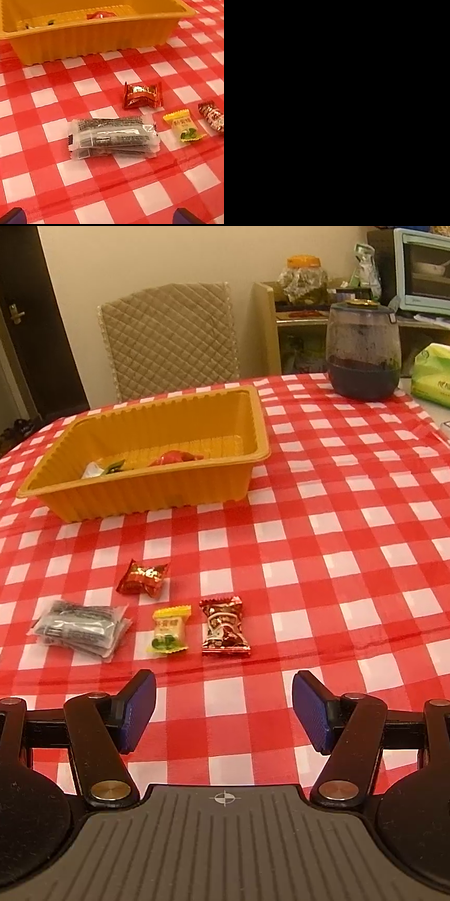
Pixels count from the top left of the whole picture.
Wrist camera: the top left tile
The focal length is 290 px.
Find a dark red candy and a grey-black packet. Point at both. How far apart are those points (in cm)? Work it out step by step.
Dark red candy: pixel (217, 123), depth ≈ 30.0 cm
Grey-black packet: pixel (112, 138), depth ≈ 27.1 cm
Offset across the image ≈ 11.9 cm
Depth offset = 30.0 - 27.1 = 2.9 cm
Distance = √(offset across the image² + depth offset²) = √(11.9² + 2.9²) = 12.2 cm
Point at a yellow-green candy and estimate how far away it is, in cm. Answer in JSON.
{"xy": [184, 126], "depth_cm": 29.6}
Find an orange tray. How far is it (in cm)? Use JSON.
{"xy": [85, 31], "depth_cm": 35.0}
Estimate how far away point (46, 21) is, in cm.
47.0
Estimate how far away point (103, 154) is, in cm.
28.0
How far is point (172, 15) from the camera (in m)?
0.35
